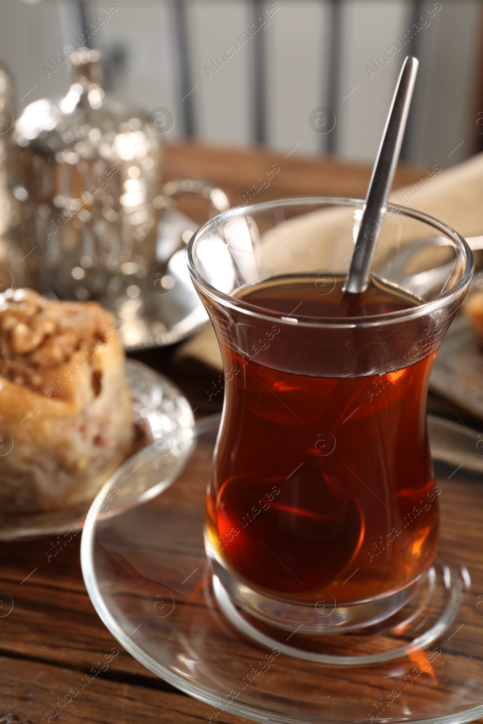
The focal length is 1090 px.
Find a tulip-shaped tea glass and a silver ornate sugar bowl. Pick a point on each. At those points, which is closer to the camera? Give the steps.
Tulip-shaped tea glass: pixel (325, 408), depth ≈ 22.8 cm
Silver ornate sugar bowl: pixel (87, 191), depth ≈ 38.8 cm
Depths: 22.8 < 38.8
Closer: tulip-shaped tea glass
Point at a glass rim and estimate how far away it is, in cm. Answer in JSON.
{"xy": [329, 320], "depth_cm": 21.1}
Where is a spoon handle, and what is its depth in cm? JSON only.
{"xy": [382, 179], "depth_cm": 23.2}
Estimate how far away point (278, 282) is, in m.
0.254
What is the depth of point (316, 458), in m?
0.231
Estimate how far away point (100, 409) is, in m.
0.297
